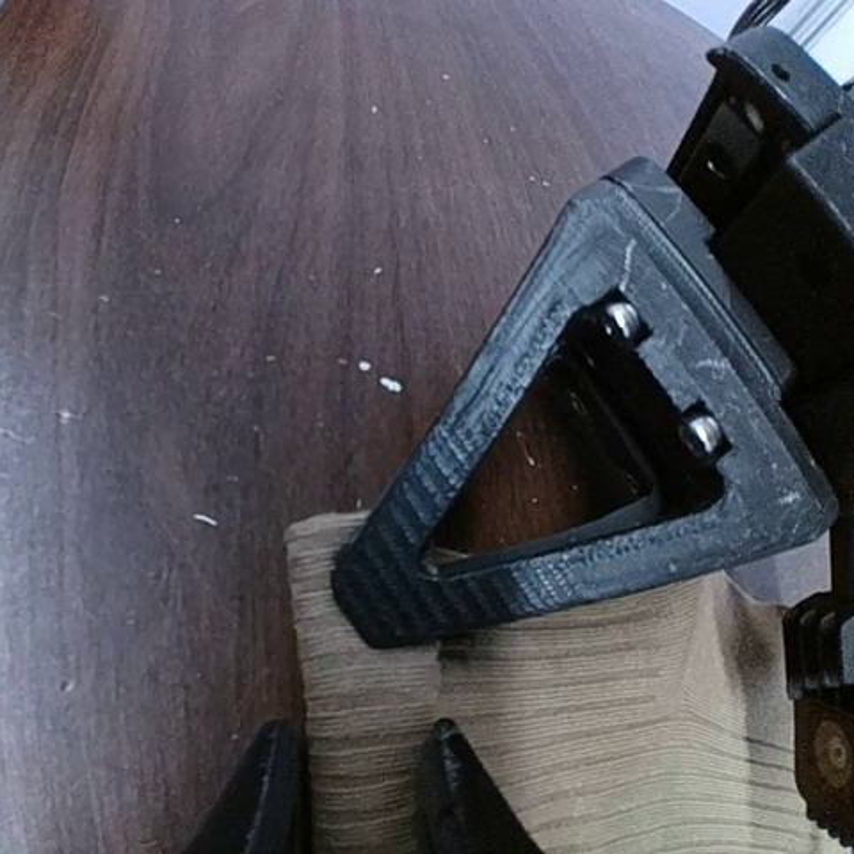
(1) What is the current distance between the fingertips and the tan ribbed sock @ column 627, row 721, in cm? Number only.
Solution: 6.4
